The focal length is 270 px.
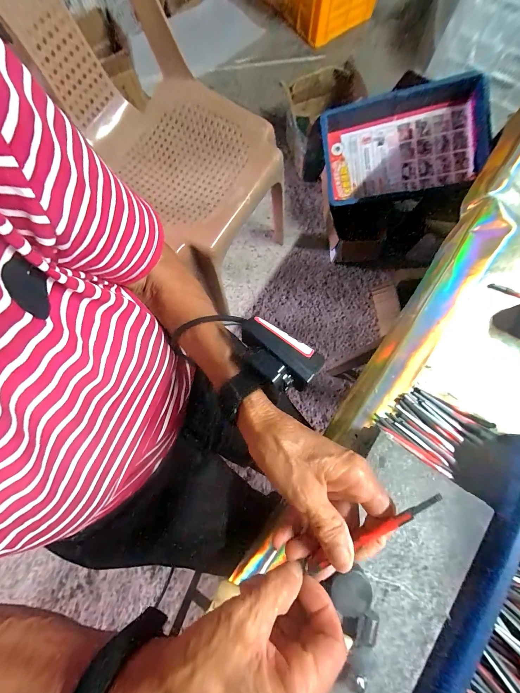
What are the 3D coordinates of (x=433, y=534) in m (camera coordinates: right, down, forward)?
(0.177, 0.191, 0.276)

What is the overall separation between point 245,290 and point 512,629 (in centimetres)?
90.5

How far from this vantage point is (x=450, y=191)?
0.743m

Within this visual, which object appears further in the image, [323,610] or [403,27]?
[403,27]

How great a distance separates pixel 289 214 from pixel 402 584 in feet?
3.277

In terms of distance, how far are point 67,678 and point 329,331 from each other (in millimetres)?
867

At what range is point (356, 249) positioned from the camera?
912 millimetres

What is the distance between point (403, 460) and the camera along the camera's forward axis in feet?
0.947

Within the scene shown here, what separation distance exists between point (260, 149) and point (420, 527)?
68.4 cm

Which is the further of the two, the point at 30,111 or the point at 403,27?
the point at 403,27

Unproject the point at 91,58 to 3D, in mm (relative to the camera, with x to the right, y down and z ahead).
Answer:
(-314, -537, 507)

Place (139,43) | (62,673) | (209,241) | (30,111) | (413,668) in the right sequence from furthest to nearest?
(139,43), (209,241), (413,668), (62,673), (30,111)

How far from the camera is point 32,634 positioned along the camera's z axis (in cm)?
19.8

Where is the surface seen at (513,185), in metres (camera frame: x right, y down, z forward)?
(0.387, -0.246, 0.415)

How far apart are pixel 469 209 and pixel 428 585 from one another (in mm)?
523

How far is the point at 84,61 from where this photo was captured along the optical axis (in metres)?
0.513

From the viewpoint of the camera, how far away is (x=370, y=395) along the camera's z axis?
37.5 centimetres

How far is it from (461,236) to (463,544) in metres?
0.423

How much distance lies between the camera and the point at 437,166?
794 mm

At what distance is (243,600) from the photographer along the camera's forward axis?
0.160m

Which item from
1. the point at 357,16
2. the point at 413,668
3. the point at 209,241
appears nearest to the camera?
the point at 413,668

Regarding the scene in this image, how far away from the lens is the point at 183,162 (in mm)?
609
